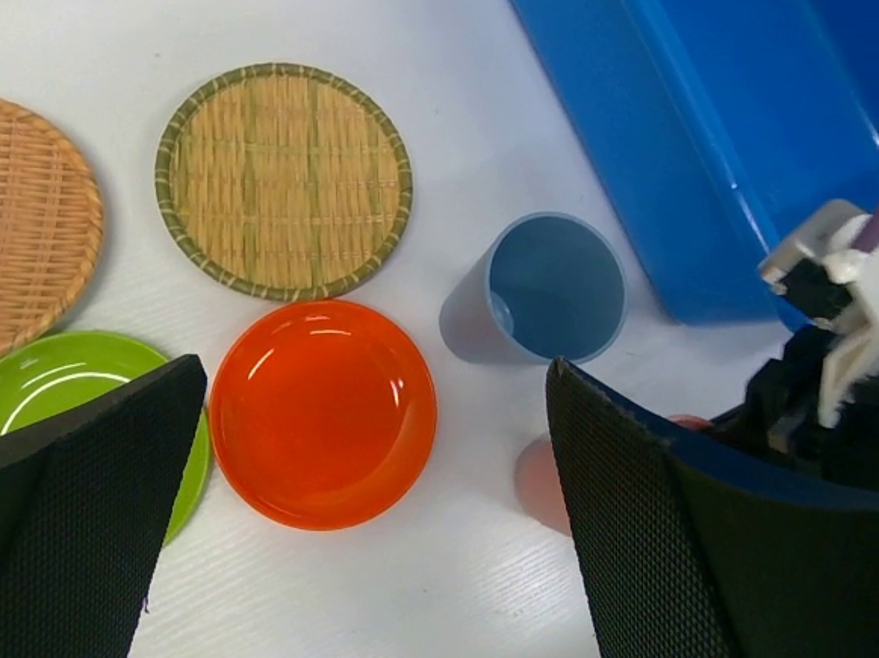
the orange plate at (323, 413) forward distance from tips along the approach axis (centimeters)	11
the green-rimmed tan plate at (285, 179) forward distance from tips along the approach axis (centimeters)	26
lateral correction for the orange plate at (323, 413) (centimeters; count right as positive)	-4
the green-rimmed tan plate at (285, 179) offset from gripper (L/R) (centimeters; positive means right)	-8
